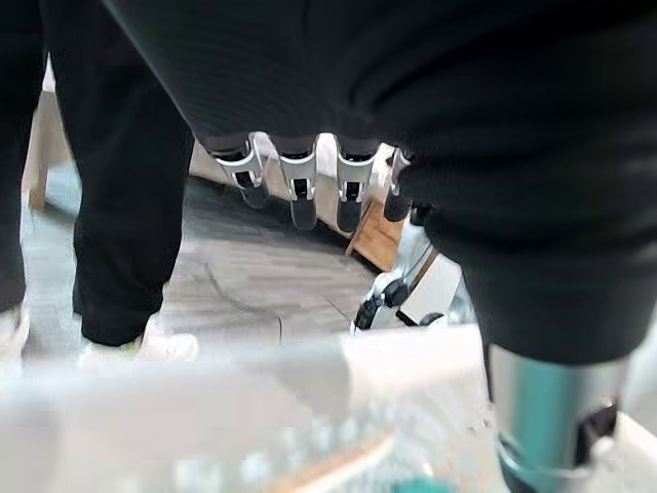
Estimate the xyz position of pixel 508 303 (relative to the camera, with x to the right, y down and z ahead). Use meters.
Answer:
(0.034, 0.008, 0.063)

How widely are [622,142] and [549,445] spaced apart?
0.223ft

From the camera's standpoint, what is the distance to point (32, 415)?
11.4 centimetres

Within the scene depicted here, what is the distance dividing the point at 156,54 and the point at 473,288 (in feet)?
0.27

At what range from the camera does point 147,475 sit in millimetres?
130

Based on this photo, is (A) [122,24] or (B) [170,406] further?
(B) [170,406]

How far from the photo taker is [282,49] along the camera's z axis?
0.188 feet

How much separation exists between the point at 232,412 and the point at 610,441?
0.14 m

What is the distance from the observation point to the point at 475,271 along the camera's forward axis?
0.07m

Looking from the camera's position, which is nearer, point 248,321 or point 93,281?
point 93,281

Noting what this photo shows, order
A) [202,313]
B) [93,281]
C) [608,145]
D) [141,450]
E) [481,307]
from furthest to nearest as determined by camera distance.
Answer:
[202,313], [93,281], [141,450], [481,307], [608,145]

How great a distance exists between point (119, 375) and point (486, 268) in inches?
5.74

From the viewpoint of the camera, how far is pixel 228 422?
0.15 m

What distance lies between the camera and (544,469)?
0.264ft

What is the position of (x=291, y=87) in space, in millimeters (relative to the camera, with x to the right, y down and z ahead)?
(-9, -36, 65)

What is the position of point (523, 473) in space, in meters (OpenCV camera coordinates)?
(0.049, 0.055, 0.084)

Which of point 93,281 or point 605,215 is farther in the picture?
point 93,281

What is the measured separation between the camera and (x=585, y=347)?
0.06m

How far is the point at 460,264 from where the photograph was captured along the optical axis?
69 mm

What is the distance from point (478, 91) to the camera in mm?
47

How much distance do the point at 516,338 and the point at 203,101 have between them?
0.284 ft

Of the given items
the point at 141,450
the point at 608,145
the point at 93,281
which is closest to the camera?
the point at 608,145
